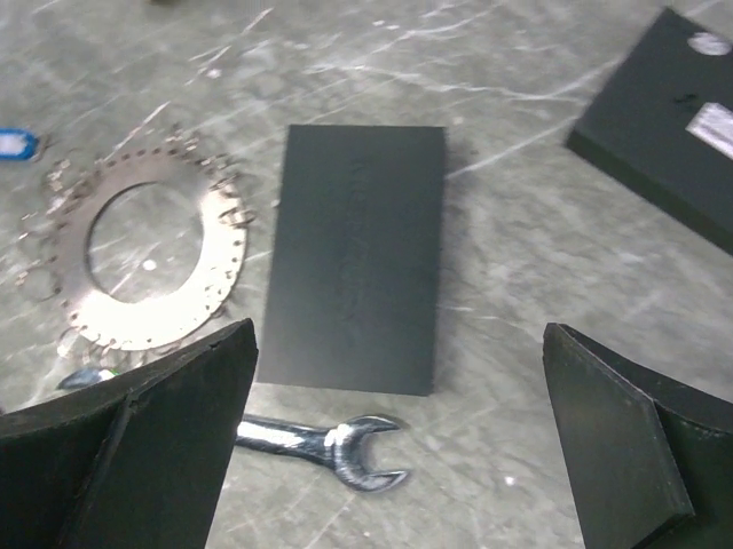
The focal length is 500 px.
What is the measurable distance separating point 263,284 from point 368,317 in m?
0.081

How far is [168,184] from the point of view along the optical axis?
0.355 metres

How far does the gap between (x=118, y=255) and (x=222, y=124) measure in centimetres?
11.4

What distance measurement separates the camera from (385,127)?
0.998ft

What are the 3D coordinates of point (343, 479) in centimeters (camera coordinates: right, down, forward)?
(-1.3, 11.9, 29.0)

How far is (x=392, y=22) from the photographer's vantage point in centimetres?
34.2

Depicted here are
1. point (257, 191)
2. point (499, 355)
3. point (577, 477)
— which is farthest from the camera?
point (257, 191)

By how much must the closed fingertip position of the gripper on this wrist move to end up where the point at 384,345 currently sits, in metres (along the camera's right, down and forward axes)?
(0.000, 0.022, 0.131)

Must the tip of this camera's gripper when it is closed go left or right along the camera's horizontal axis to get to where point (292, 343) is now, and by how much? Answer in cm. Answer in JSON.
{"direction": "left", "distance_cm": 5.2}

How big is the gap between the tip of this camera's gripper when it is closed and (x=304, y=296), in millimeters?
154

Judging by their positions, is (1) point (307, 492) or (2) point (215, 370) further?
(1) point (307, 492)

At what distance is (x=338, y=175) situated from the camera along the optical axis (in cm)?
30.5

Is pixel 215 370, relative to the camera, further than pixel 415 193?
No

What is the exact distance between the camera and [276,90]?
351mm

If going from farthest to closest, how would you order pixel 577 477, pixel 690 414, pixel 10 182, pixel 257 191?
pixel 10 182 > pixel 257 191 > pixel 577 477 > pixel 690 414

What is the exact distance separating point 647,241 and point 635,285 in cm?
2.8

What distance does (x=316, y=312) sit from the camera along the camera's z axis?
0.960 feet

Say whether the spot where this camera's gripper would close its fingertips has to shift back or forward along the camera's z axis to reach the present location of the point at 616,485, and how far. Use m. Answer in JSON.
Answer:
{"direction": "back", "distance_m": 0.058}

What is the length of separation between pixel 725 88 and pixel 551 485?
25.0cm

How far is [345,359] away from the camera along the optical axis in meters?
0.284

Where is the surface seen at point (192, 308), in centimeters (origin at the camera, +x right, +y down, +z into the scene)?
(-11.1, 2.2, 33.4)

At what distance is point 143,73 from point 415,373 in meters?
0.293

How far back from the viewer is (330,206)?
0.302 meters

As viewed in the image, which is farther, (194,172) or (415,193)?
(194,172)

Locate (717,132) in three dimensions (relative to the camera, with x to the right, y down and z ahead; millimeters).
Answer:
(200, -81, 261)

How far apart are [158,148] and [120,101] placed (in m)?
0.050

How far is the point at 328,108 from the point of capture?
1.118 feet
